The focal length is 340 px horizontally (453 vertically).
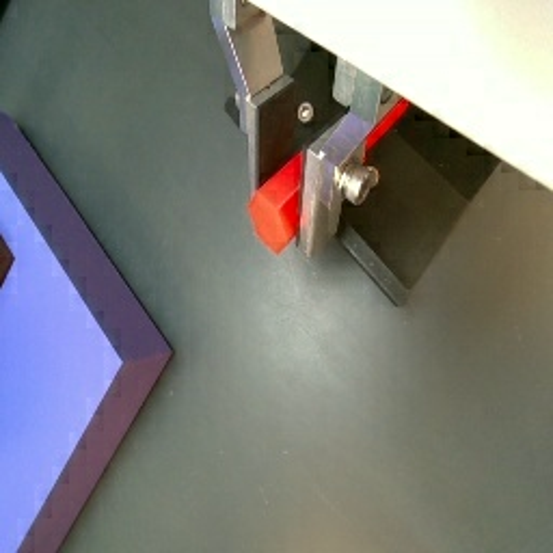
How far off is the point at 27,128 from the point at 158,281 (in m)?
0.18

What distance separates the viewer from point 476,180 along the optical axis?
174 mm

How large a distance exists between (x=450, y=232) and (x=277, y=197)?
0.11 meters

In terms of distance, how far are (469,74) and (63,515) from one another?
0.978ft

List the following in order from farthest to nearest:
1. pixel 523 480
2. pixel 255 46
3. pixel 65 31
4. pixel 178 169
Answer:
1. pixel 65 31
2. pixel 178 169
3. pixel 523 480
4. pixel 255 46

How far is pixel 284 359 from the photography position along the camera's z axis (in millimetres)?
217

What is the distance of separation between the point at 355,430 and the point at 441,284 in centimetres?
8.1

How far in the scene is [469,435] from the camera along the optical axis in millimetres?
183

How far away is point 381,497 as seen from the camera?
195 mm

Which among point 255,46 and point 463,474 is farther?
point 463,474

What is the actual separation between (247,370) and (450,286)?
0.13m

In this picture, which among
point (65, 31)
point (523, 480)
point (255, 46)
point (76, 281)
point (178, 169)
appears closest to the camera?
point (255, 46)

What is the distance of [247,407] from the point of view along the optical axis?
223mm

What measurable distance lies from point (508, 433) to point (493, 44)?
174mm

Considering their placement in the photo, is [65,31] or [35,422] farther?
[65,31]

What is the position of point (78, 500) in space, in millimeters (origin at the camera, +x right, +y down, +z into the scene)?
(-140, 121, 245)

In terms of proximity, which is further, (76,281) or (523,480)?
(76,281)

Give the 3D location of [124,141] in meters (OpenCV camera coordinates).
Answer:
(-0.115, -0.081, 0.265)

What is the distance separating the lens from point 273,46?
0.13 m

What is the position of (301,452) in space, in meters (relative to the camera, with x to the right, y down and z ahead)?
(0.020, 0.081, 0.211)

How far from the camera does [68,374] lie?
0.20m

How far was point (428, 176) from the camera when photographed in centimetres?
18.8

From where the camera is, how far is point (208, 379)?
233 millimetres
